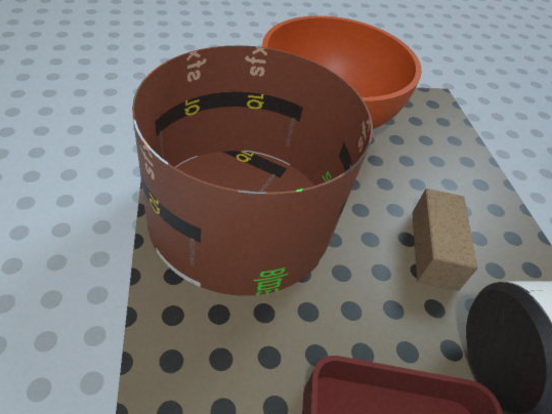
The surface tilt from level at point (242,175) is 0 deg.
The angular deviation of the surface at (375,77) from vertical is 33 deg.
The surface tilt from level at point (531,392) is 90 deg.
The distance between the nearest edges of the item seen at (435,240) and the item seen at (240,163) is 0.057 meters.
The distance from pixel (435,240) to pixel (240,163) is 0.147 meters.
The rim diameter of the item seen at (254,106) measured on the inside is 0.128 meters.
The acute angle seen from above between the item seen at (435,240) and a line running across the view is 81 deg.
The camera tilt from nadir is 42 deg.
